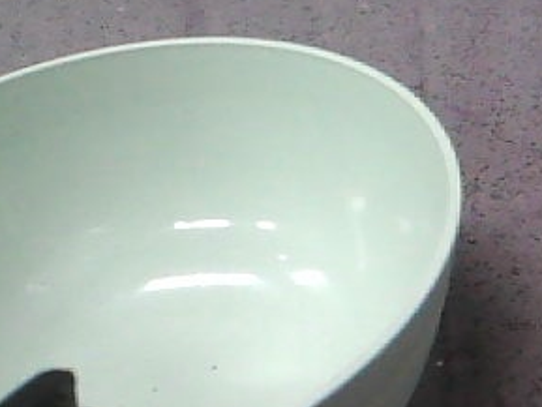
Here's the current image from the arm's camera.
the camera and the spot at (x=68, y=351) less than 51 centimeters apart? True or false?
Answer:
True
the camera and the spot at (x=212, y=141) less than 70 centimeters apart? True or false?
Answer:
True
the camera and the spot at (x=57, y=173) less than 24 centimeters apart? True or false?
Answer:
False
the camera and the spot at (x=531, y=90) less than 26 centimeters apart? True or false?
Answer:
False
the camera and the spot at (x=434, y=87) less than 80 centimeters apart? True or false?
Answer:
True
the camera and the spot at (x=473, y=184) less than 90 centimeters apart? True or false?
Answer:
True
